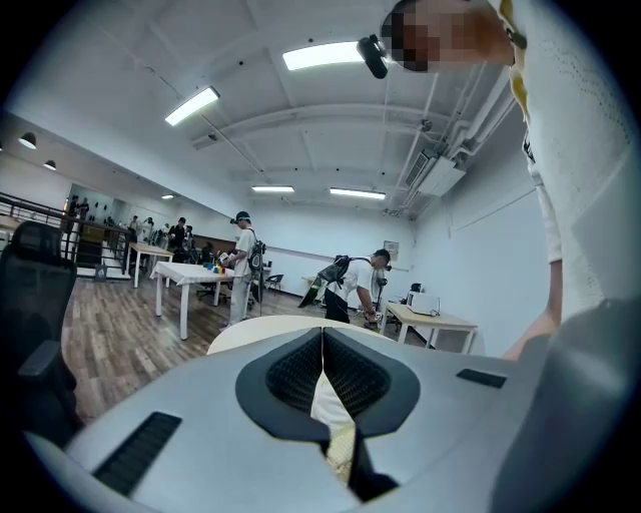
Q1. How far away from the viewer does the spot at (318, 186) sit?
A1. 491.8 centimetres

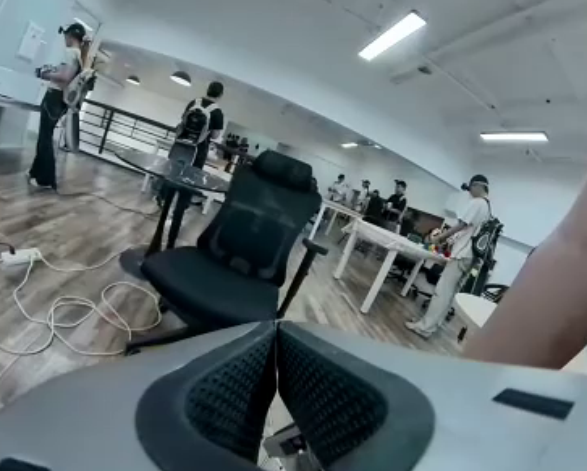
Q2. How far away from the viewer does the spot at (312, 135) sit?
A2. 614.2 centimetres

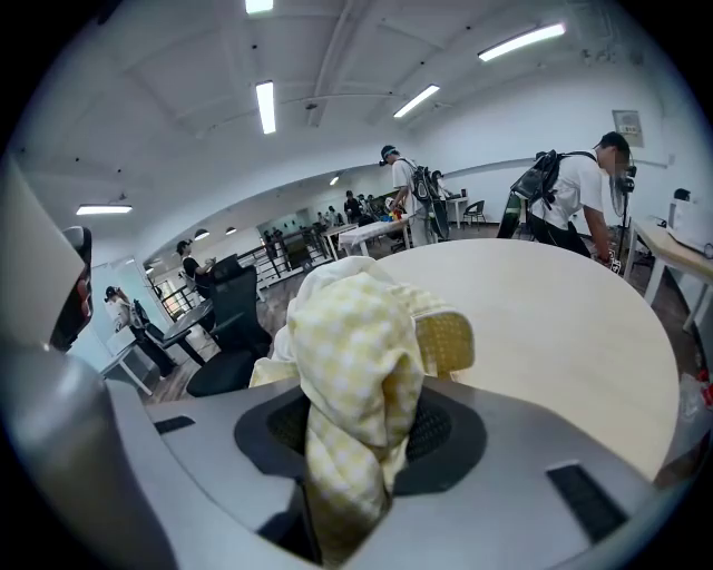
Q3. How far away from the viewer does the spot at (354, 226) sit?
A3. 442.4 centimetres

